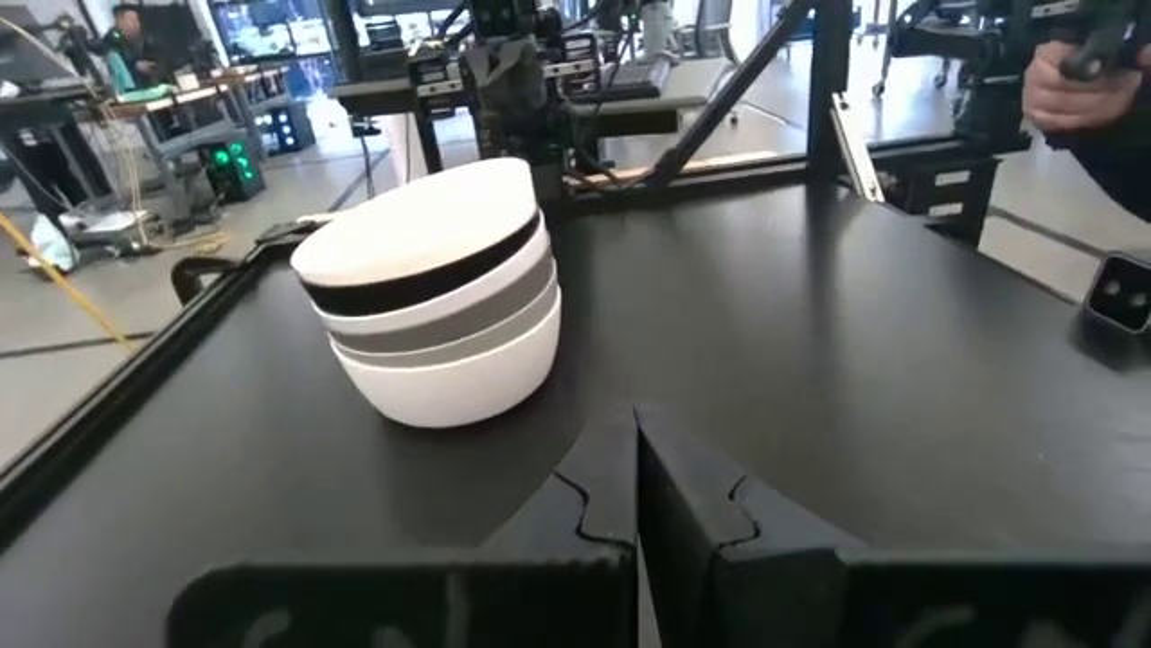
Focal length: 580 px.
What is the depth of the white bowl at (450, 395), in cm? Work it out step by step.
Physical size ~ 13.1 cm
Opposite edges: (361, 393), (556, 348)
Size in the image = sqrt((556 - 361)**2 + (393 - 348)**2) = 200 px
Depth = focal length * physical size / size in the image = 580 * 13.1 / 200 = 38.0 cm
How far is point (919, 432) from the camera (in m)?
0.34
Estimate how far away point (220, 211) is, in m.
4.67
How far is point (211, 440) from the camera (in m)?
0.41
